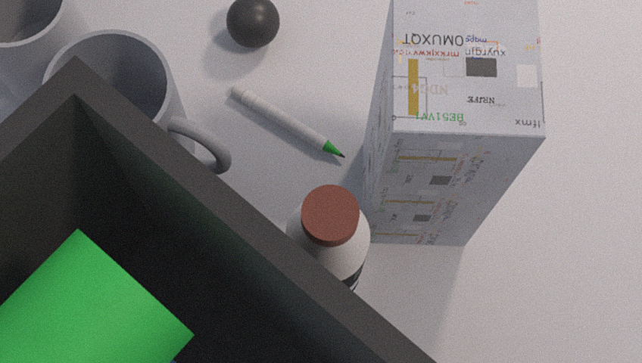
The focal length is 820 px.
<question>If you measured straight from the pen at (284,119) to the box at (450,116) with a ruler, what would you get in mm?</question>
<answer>224</answer>
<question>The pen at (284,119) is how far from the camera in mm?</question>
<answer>582</answer>
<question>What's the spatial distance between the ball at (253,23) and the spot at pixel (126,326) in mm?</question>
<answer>309</answer>
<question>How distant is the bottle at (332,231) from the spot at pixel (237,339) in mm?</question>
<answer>160</answer>
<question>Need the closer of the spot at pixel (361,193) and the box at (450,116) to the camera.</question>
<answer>box at (450,116)</answer>
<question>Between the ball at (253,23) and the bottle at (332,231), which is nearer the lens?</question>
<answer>bottle</answer>
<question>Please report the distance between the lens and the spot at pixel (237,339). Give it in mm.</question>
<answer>538</answer>
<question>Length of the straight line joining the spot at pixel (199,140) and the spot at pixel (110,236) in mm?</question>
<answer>82</answer>
